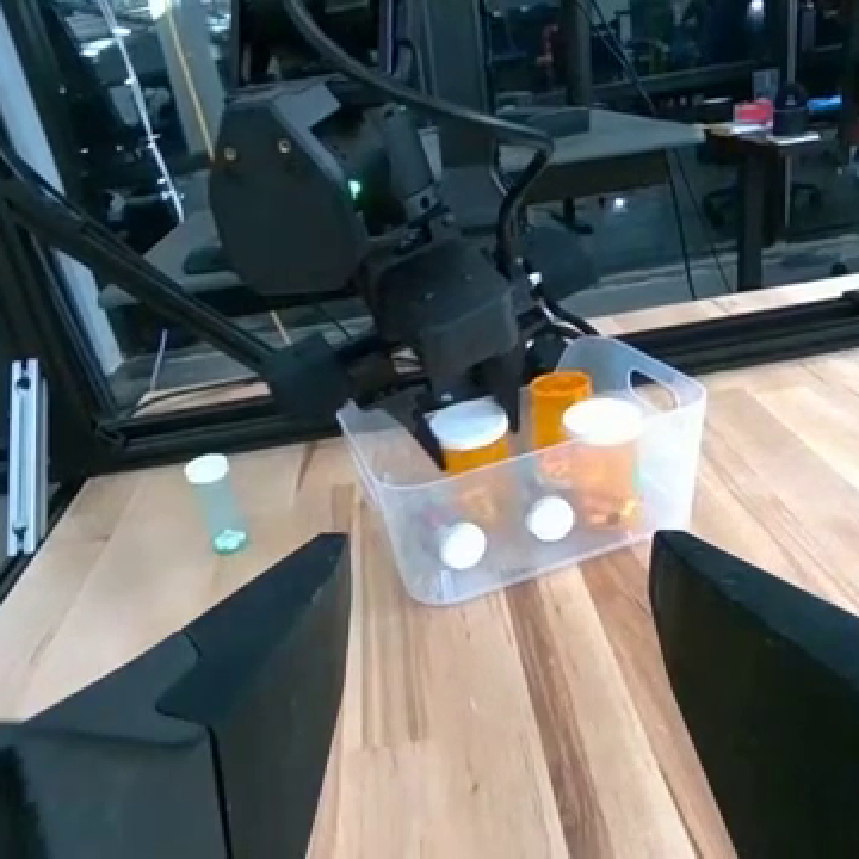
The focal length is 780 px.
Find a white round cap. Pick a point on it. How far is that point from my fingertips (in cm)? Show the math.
Where the fingertips would meet: at (513, 561), depth ≈ 10.9 cm
White round cap: at (466, 425), depth ≈ 44.3 cm
Ahead = object depth - fingertip depth = 44.3 - 10.9 = 33.4 cm
Right of the fingertips ≈ 0.5 cm
Down from the fingertips ≈ -2.1 cm
Distance = sqrt(ahead^2 + right^2 + down^2) = sqrt(33.4^2 + 0.5^2 + (-2.1)^2) = 33.5 cm
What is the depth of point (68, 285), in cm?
59.9
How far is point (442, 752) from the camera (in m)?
0.333
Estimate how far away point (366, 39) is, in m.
0.335
